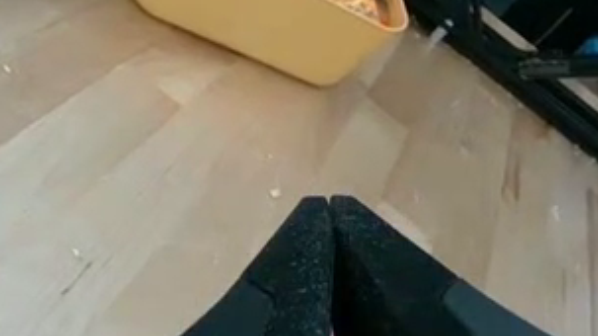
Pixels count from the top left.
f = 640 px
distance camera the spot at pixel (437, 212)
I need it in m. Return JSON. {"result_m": 0.50}
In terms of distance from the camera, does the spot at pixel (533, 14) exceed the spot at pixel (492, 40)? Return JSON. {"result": true}
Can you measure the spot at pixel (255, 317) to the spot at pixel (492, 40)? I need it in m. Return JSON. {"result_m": 0.71}
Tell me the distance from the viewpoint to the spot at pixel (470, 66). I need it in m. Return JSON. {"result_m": 0.70}
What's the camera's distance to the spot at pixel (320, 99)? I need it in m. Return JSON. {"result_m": 0.50}
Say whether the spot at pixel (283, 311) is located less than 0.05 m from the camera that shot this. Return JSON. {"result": false}
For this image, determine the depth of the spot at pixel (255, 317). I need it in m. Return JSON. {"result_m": 0.07}
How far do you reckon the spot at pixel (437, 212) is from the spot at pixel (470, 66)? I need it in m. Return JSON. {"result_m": 0.26}
